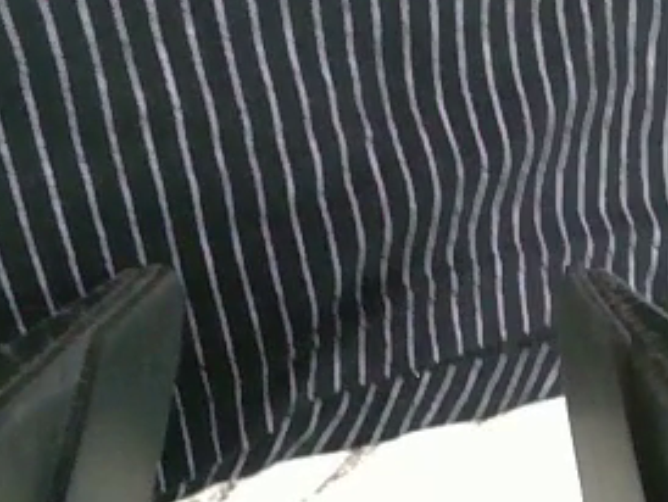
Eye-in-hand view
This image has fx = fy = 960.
camera-to-point x=369, y=288 distance (centimeters) = 17.1
point x=518, y=347 vs point x=93, y=369 nearer camera = point x=93, y=369
point x=537, y=437 distance from lens (centimeters) = 20.4
point x=288, y=205 camera depth (centimeters) = 15.8
straight-line distance point x=93, y=369 to point x=318, y=106 (centimeters) = 6.3
